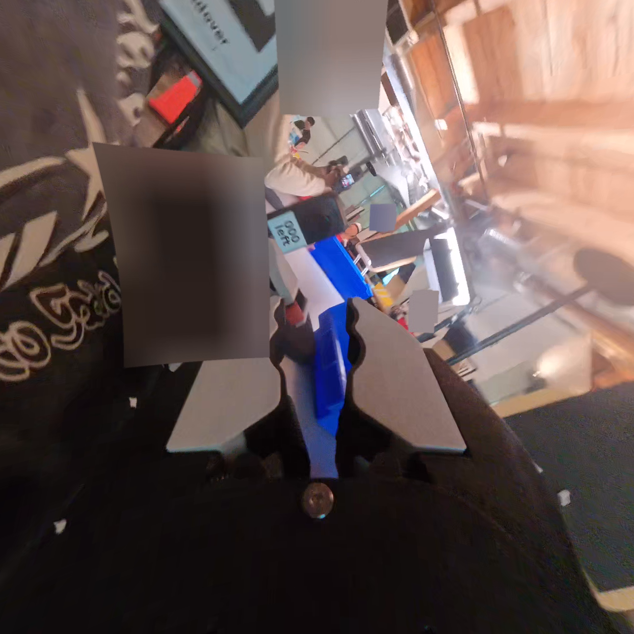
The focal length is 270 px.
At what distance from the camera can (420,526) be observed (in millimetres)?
47

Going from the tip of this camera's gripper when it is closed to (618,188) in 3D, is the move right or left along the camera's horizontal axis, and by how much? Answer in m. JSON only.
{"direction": "right", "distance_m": 3.258}

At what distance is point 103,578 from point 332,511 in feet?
0.120

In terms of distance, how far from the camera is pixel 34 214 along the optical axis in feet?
0.357

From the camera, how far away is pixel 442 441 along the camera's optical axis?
64 millimetres

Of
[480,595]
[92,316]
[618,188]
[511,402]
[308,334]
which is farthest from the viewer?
[618,188]

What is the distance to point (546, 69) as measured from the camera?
2.783 meters

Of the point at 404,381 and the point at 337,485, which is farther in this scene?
the point at 404,381

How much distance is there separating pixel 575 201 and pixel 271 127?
14.785 feet

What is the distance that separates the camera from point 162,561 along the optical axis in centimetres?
4.2

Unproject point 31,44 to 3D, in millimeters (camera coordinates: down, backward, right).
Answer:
(-101, -99, -106)

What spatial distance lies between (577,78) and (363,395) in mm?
4261

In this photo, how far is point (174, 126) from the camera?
1458mm

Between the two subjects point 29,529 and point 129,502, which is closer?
point 129,502

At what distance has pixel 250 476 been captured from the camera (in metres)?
0.056

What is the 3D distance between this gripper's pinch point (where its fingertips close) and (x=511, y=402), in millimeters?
719

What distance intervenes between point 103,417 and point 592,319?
585.1 cm

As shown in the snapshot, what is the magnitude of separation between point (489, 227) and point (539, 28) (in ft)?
8.614

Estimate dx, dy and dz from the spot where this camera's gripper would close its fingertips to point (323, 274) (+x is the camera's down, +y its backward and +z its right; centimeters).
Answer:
(-14.7, -82.9, 2.4)

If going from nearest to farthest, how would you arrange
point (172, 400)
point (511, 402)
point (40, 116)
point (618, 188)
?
point (172, 400)
point (40, 116)
point (511, 402)
point (618, 188)

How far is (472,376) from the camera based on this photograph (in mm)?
4734

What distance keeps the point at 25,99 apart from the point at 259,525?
0.158 m

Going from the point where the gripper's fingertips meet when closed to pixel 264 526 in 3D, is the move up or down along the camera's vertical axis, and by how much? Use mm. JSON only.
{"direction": "down", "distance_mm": 45}

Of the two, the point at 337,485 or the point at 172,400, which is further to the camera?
the point at 172,400

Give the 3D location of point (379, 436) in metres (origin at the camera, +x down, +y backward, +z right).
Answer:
(0.030, -0.067, 0.016)

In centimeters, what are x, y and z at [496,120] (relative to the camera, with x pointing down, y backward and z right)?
(-251.6, -341.0, 230.5)

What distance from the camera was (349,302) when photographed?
120 mm
